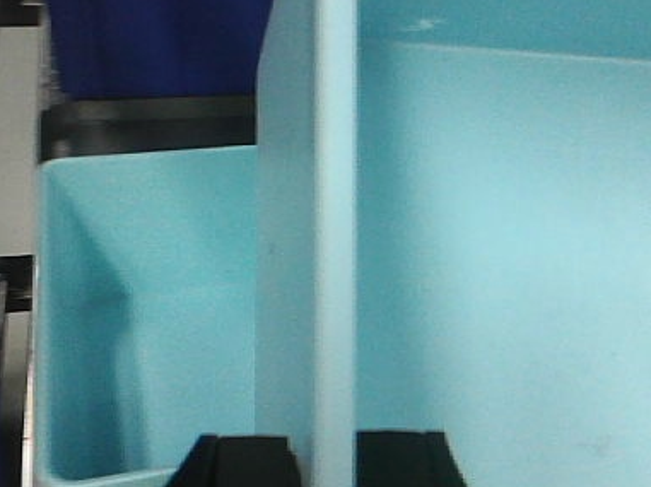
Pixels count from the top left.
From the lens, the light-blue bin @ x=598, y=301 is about 21 cm away.
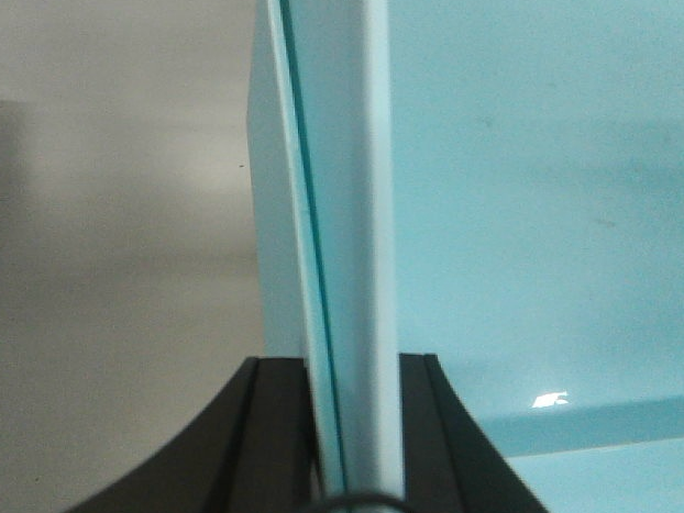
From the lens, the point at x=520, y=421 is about 20 cm away.
